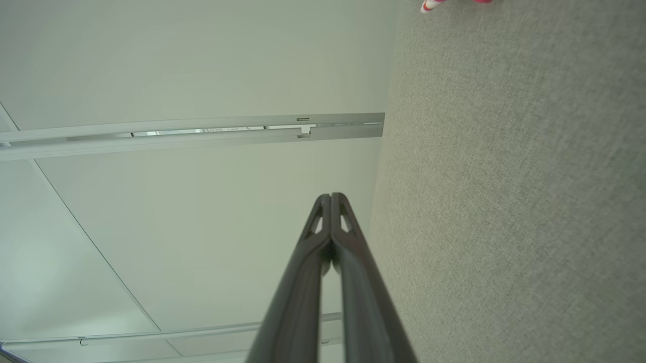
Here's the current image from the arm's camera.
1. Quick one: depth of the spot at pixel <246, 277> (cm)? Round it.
Somewhere near 93 centimetres.
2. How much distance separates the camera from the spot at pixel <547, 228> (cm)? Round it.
Roughly 14 centimetres from the viewpoint.
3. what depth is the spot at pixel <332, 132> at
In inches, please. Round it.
26 inches, roughly.
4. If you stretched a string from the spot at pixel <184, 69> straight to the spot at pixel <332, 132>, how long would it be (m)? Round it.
About 0.38 metres apart.
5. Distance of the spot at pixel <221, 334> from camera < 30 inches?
no
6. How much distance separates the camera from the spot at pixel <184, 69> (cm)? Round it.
It's about 56 centimetres away.
